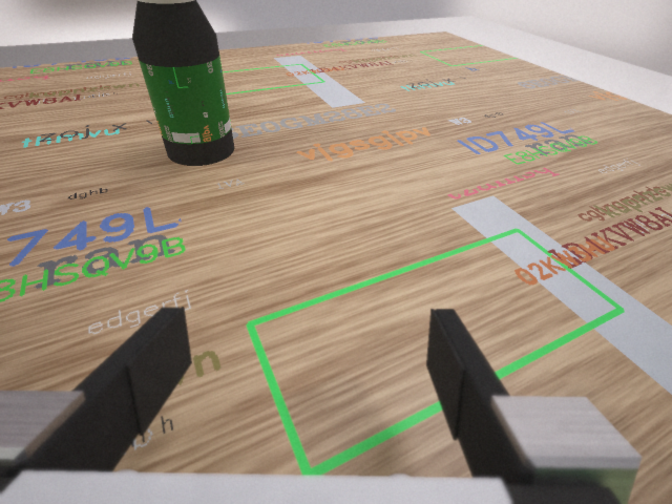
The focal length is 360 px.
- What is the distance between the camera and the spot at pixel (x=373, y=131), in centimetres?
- about 27.9 centimetres
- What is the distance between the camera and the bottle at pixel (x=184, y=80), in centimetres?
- about 19.7 centimetres
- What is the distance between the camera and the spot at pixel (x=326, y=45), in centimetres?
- about 45.4 centimetres
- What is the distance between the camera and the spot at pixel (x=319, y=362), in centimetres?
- about 13.4 centimetres
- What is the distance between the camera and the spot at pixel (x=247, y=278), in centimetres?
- about 16.3 centimetres
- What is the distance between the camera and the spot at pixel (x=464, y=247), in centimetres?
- about 18.5 centimetres
